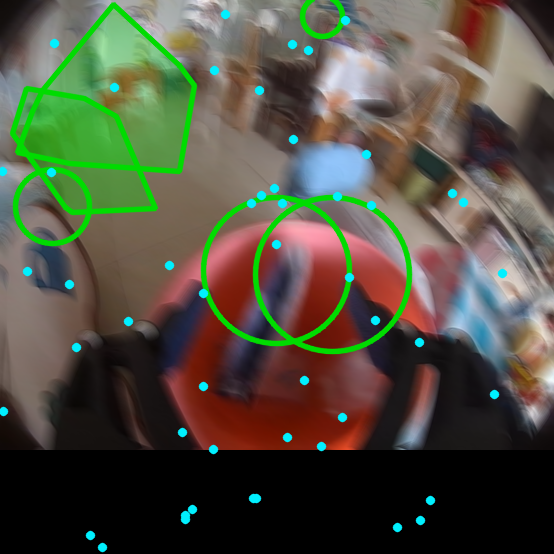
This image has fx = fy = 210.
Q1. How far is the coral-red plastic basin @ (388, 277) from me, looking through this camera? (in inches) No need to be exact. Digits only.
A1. 7

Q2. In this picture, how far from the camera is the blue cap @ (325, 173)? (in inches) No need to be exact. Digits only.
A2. 16

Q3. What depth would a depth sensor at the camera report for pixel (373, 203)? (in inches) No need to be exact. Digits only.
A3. 47

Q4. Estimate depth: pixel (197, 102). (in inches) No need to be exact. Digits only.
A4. 73

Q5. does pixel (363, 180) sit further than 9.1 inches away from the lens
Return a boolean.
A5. true

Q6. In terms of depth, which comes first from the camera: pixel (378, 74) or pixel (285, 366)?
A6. pixel (285, 366)

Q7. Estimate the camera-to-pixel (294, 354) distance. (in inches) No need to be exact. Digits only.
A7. 10

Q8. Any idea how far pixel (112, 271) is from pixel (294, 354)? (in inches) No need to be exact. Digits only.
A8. 28

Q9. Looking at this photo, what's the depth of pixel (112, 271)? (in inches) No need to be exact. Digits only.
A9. 23

